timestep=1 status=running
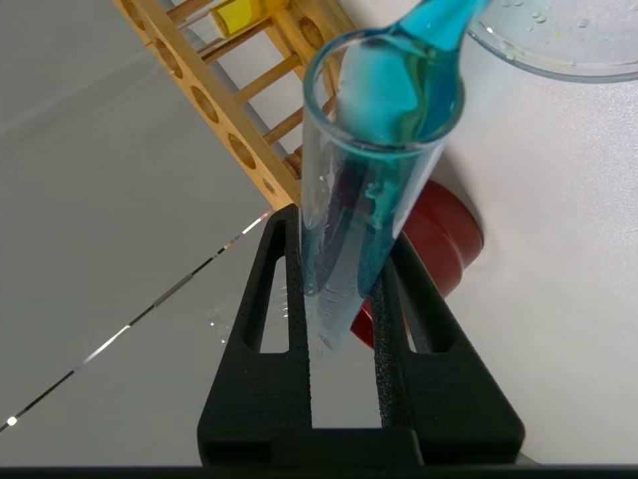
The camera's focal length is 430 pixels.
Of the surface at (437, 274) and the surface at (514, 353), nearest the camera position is the surface at (437, 274).
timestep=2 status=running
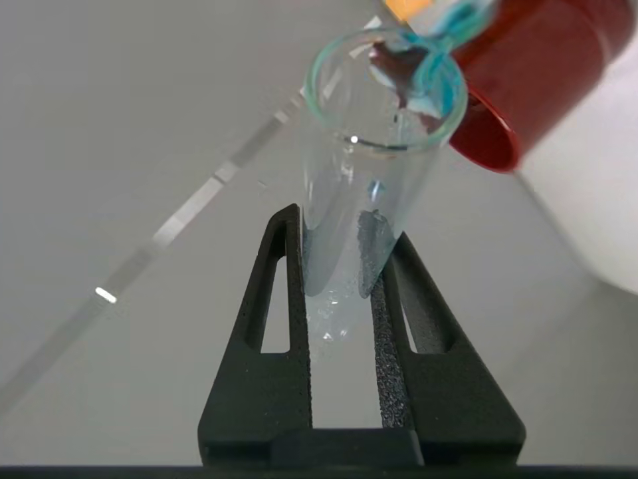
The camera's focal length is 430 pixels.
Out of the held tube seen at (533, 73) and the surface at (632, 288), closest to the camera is the held tube seen at (533, 73).
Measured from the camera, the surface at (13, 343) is 40.7 centimeters away.
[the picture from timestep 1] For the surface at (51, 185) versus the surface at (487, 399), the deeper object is the surface at (51, 185).
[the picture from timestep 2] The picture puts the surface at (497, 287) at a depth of 50.6 centimeters.
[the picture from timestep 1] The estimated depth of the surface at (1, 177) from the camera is 36.3 centimeters.
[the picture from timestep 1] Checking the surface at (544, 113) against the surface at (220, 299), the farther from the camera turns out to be the surface at (220, 299).
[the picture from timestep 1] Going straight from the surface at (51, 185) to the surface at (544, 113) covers 38.9 centimeters.
